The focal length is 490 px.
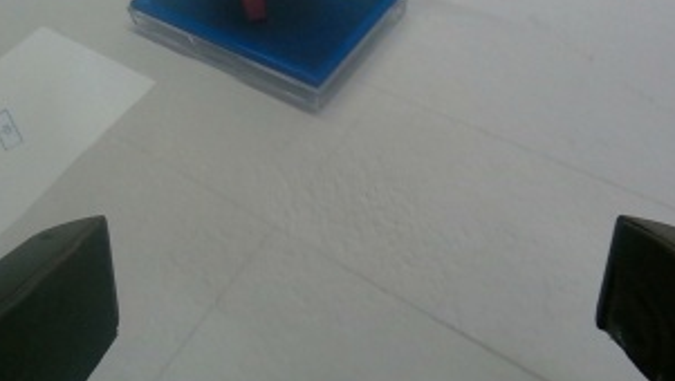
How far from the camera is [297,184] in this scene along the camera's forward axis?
0.22m

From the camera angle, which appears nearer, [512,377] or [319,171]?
[512,377]

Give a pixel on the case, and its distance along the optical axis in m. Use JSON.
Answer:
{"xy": [285, 14], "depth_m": 0.263}

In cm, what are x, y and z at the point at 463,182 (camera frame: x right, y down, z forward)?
(5.5, -0.3, 22.0)

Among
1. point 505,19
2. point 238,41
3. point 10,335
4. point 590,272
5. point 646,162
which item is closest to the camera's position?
point 10,335

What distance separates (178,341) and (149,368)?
14mm

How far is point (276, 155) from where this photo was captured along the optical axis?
0.23m

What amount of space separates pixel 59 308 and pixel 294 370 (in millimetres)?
123

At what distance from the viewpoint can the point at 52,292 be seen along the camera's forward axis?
67 mm

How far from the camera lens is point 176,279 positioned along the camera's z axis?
20.0 centimetres

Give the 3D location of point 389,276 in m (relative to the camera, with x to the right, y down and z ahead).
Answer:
(0.021, 0.035, 0.197)

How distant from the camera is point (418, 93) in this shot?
9.82 inches

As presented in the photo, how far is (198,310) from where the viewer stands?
7.59 inches

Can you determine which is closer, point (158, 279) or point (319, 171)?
point (158, 279)

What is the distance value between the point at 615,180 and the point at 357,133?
0.12 metres

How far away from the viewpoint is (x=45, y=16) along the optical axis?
0.30 metres

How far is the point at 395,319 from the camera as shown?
7.40 inches

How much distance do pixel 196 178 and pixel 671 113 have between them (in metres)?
0.23
